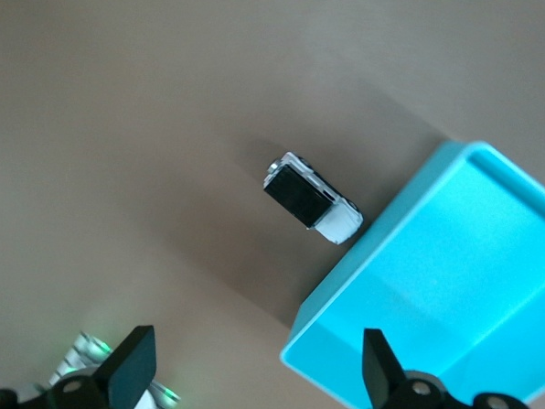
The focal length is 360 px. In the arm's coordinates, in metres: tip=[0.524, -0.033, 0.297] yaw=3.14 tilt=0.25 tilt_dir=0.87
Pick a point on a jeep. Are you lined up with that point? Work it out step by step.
Jeep: at (314, 199)
Where the gripper would land: (309, 195)
Error right in the image ≈ 0.006 m
Error up in the image ≈ -0.005 m
Image right, in the arm's axes = (cos(yaw), sin(yaw)) = (cos(3.14), sin(3.14)) = (-1.000, 0.002)
Image up, in the arm's axes = (-sin(yaw), cos(yaw)) = (-0.002, -1.000)
Move = error right * image right + error up * image up = 0.006 * (-1.000, 0.002) + (-0.005) * (-0.002, -1.000) = (-0.006, 0.005) m
New position = tip + move = (0.524, -0.033) + (-0.006, 0.005) = (0.518, -0.028) m
Length of the move = sqrt((-0.006)^2 + 0.005^2) = 0.008 m
Lined up (within 0.02 m)? 0.008 < 0.02, so yes
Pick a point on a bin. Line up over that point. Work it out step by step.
Bin: at (465, 281)
Where the gripper would land: (309, 195)
Error right in the image ≈ 0.201 m
Error up in the image ≈ -0.125 m
Image right, in the arm's axes = (cos(yaw), sin(yaw)) = (cos(3.14), sin(3.14)) = (-1.000, 0.002)
Image up, in the arm's axes = (-sin(yaw), cos(yaw)) = (-0.002, -1.000)
Move = error right * image right + error up * image up = 0.201 * (-1.000, 0.002) + (-0.125) * (-0.002, -1.000) = (-0.201, 0.125) m
New position = tip + move = (0.524, -0.033) + (-0.201, 0.125) = (0.323, 0.092) m
Length of the move = sqrt((-0.201)^2 + 0.125^2) = 0.237 m
Lined up before the move (within 0.02 m)? 0.237 >= 0.02, so no
